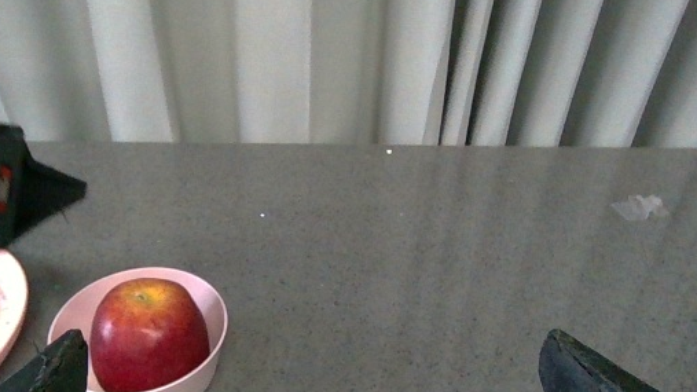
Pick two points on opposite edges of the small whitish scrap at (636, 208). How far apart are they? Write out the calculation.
True span ≈ 5.8 cm
Opposite edges: (613, 208), (666, 208)
Span in the image = 666 − 613 = 53 px
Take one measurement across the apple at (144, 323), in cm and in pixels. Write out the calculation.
True span ≈ 7.0 cm
Opposite edges: (136, 280), (157, 386)
Span in the image = √((157 − 136)² + (386 − 280)²) = 108 px
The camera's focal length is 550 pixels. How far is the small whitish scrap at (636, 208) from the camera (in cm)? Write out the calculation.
Depth = focal length × true span ÷ span in the image = 550 × 5.8 ÷ 53 = 60.2 cm
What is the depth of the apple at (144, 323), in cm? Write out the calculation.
Depth = focal length × true span ÷ span in the image = 550 × 7.0 ÷ 108 = 35.6 cm
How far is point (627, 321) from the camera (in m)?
0.447
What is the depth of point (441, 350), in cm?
42.0
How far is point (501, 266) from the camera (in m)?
0.510
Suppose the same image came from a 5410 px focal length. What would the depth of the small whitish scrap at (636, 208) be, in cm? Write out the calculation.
Depth = focal length × true span ÷ span in the image = 5410 × 5.8 ÷ 53 = 592.0 cm
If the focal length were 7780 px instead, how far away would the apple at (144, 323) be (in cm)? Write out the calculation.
Depth = focal length × true span ÷ span in the image = 7780 × 7.0 ÷ 108 = 504.3 cm
